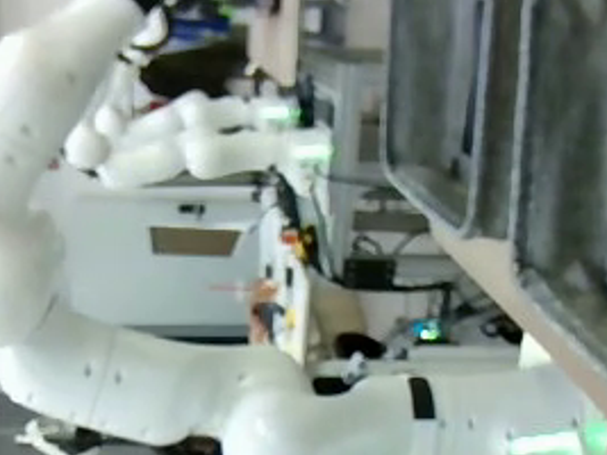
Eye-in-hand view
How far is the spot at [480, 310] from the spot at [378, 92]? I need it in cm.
85 cm

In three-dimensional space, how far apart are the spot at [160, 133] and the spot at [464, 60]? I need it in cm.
153 cm

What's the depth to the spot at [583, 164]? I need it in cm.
55 cm

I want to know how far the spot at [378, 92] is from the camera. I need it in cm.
224 cm

